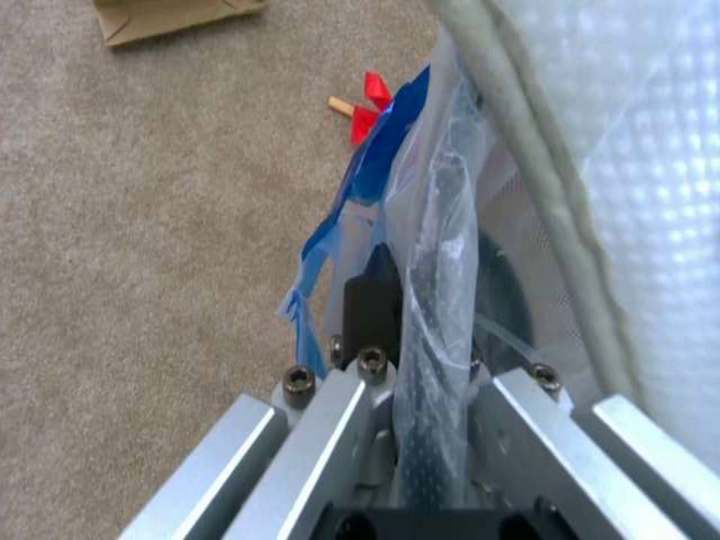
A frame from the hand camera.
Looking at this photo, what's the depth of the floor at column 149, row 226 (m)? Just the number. 0.410
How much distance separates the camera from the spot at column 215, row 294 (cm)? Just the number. 40.9
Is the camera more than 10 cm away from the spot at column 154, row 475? Yes
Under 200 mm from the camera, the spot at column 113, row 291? No
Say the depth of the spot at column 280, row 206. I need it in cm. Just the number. 45.6
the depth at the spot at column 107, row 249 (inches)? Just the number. 15.4
